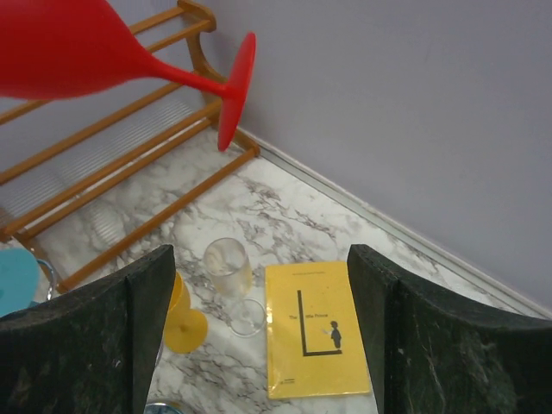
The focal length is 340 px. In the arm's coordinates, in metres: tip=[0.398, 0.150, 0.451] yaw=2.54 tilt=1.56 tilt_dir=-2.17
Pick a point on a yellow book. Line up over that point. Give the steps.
Yellow book: pixel (315, 351)
Spot straight below the gripper: (283, 410)
Gap right in the image ≈ 0.051 m
Gap up in the image ≈ 0.076 m
Image right, in the arm's axes = (cos(yaw), sin(yaw)) = (cos(2.54), sin(2.54)) = (-0.824, 0.566)
Image up, in the arm's axes = (-sin(yaw), cos(yaw)) = (-0.566, -0.824)
Move = gap right × image right + gap up × image up = 0.051 × (-0.824, 0.566) + 0.076 × (-0.566, -0.824) = (-0.085, -0.034) m
Target = tip + move = (0.398, 0.150) + (-0.085, -0.034) = (0.313, 0.116) m
Distance to move = √((-0.085)² + (-0.034)²) = 0.092 m
Lined up already (within 0.02 m)? 0.092 ≥ 0.02, so no
